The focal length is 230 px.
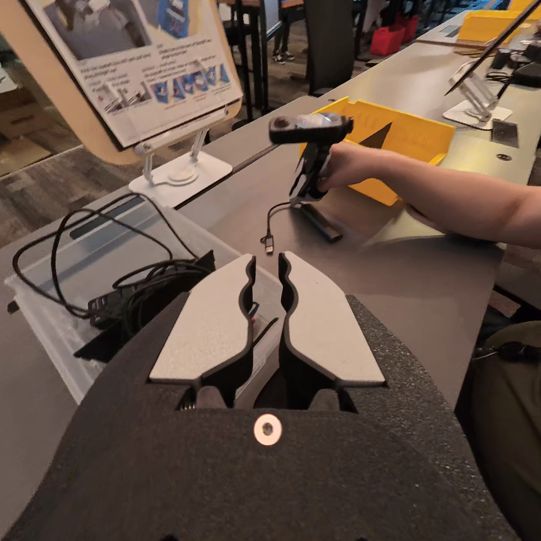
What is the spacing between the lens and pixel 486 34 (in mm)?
1331

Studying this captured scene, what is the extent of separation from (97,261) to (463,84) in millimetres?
1193

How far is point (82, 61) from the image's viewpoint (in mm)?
321

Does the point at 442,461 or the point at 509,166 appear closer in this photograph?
the point at 442,461

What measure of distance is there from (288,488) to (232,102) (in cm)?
61.0

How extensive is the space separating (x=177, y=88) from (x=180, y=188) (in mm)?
195

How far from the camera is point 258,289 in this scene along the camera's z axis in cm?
31.0

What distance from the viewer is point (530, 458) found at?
279 mm

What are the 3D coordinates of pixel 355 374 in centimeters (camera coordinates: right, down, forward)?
(2.4, 3.0, 6.5)

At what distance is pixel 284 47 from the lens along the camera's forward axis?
11.861 feet

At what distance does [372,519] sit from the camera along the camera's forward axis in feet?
0.13

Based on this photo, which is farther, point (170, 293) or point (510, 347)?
point (510, 347)

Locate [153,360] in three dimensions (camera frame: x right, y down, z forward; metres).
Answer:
(-0.034, 0.027, 0.067)

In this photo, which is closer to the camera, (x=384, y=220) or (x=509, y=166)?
(x=384, y=220)

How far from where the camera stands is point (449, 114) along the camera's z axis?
0.83 metres

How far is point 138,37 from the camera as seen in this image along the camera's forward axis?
14.04 inches

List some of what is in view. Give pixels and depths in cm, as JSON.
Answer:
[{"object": "yellow bin", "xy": [410, 132], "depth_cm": 55.2}, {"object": "printed sheet", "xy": [132, 58], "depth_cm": 35.8}, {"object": "white stand", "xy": [181, 175], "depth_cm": 56.6}, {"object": "grey table", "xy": [395, 278], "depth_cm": 39.2}, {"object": "black USB hub", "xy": [319, 224], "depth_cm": 45.3}]

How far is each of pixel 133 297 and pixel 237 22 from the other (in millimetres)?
2170
